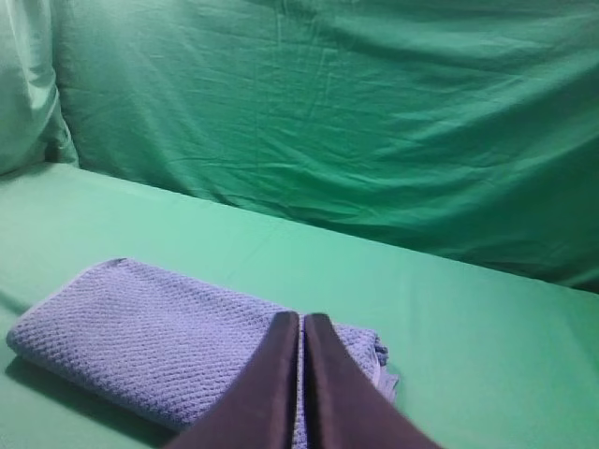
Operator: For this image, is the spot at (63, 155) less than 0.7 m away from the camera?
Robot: No.
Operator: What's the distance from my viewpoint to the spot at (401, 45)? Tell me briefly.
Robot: About 0.719 m from the camera.
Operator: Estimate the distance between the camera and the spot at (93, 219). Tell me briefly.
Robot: 0.790 m from the camera.
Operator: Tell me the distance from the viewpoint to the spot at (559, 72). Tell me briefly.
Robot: The spot at (559, 72) sits about 0.657 m away.
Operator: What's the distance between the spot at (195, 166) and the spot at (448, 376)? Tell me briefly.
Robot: Straight line: 0.496 m.
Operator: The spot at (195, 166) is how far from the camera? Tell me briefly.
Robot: It's roughly 0.884 m from the lens.
